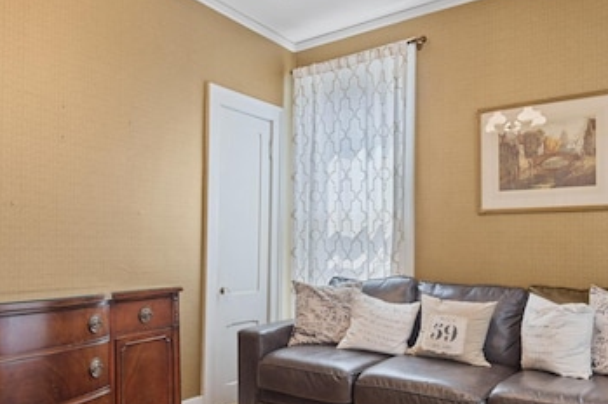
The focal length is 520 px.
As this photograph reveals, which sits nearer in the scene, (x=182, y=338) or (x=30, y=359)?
(x=30, y=359)

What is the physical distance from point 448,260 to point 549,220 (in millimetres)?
678

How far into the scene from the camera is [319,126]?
4.19 m

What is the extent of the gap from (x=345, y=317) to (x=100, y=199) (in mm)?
1676

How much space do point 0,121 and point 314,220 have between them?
2.35 meters

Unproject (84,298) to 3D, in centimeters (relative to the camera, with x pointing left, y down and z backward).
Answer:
(90, 40, -204)

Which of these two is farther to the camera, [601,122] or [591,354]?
[601,122]

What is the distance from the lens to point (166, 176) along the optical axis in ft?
10.7

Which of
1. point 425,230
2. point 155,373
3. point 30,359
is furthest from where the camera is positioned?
point 425,230

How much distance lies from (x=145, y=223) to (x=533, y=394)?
2266 mm

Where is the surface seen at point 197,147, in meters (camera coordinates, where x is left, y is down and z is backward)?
(0.73, -0.36, -3.49)

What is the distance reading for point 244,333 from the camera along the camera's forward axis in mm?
3143

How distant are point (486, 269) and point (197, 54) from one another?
7.94 feet

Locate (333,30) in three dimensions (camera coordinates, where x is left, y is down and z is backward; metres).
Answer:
(-0.23, -1.36, -4.28)

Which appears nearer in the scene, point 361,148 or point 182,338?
point 182,338

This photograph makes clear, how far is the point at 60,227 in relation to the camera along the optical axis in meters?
2.62

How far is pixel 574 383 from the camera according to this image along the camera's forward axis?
236cm

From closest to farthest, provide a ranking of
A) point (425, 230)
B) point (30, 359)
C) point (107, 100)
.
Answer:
point (30, 359)
point (107, 100)
point (425, 230)

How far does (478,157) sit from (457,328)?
125 cm

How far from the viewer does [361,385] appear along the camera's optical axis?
2.64m

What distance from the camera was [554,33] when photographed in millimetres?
3400

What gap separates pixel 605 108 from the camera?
10.5 ft

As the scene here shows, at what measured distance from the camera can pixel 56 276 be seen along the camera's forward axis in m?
2.58
